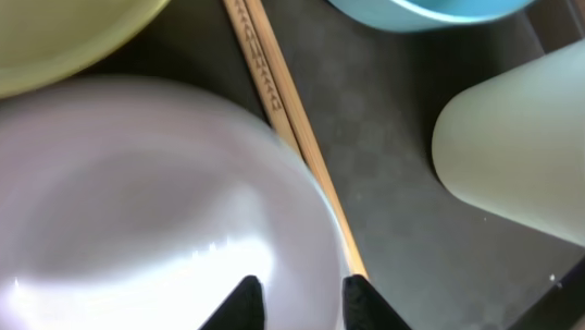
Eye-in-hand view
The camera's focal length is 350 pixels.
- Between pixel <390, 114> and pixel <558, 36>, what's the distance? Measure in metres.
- Around 0.110 metres.
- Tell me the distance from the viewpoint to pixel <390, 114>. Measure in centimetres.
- Roughly 16.4 centimetres.
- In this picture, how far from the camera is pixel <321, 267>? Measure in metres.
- Estimated at 0.136 metres.
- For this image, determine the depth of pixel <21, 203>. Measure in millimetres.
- Its depth is about 122 millimetres.
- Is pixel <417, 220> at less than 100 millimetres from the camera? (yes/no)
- No
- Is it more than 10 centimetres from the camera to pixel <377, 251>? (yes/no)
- Yes
